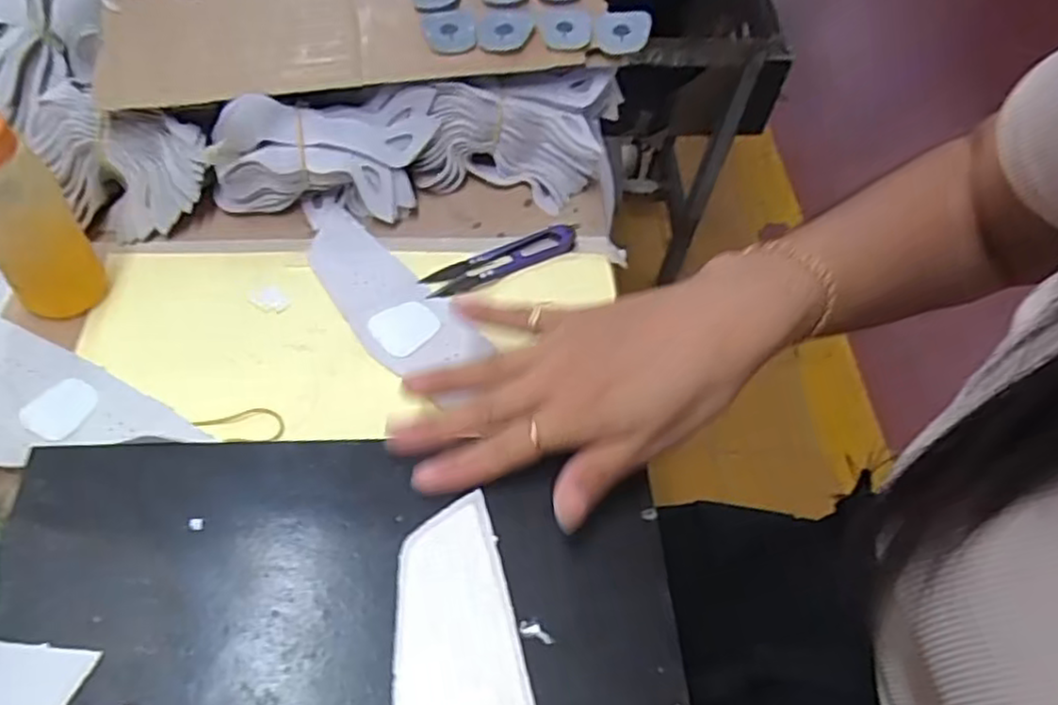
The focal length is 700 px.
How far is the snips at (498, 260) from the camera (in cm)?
43.6
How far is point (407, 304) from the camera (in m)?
0.422
